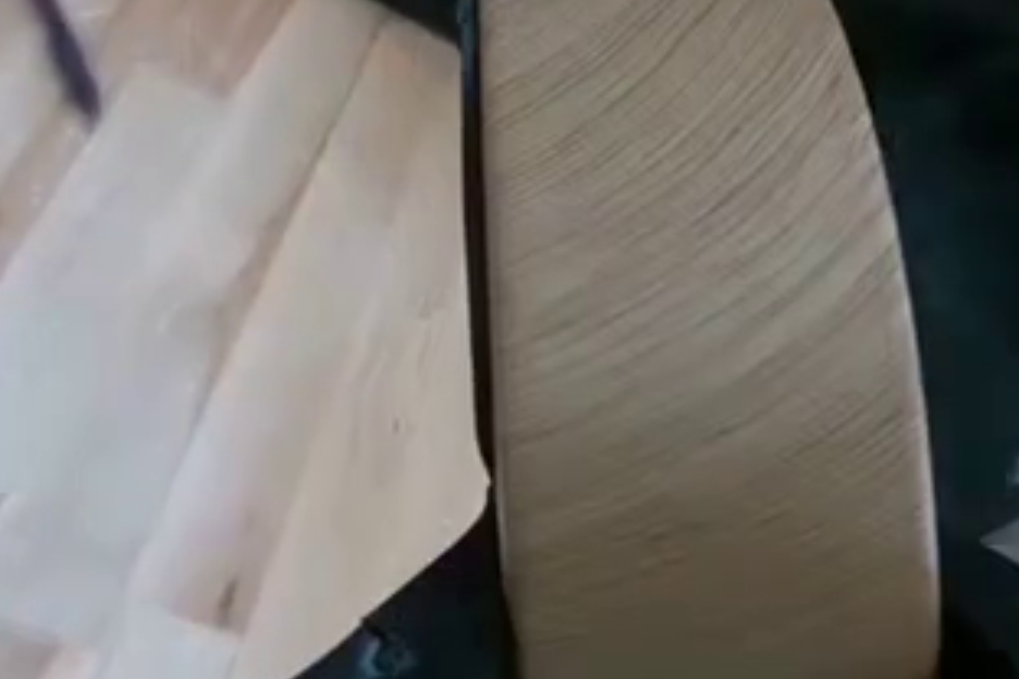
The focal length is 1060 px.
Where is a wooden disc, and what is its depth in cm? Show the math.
Location: (703, 383)
Edges: (493, 439), (927, 425)
Span in the image = √((927 − 493)² + (439 − 425)²) = 434 px
Actual span ≈ 3.2 cm
Depth = focal length × actual span ÷ span in the image = 1060 × 3.2 ÷ 434 = 7.8 cm
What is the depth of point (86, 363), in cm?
39.4
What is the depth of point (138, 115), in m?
0.456
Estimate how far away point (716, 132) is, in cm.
8.5
